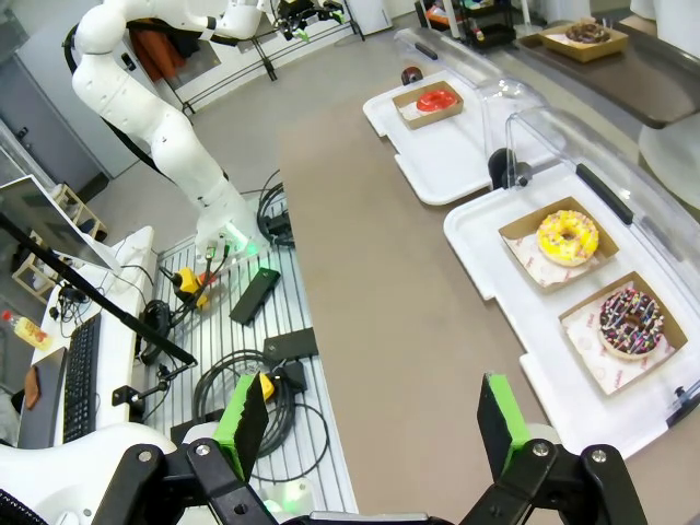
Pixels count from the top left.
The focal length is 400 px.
I need to know which is nearer the camera, the yellow donut at (x=568, y=236) or the red donut at (x=438, y=100).
yellow donut
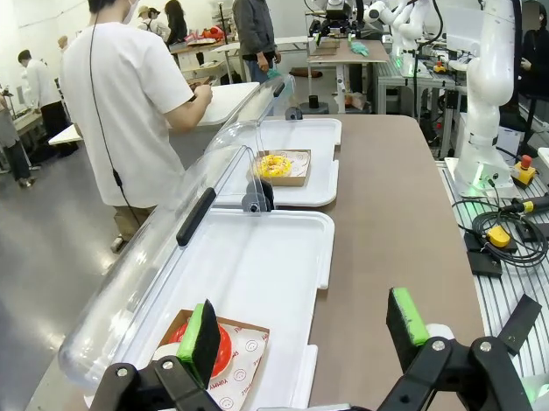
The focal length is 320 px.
I need to know which is nearer the camera, the red donut at (x=228, y=344) or the yellow stop button at (x=497, y=236).
red donut
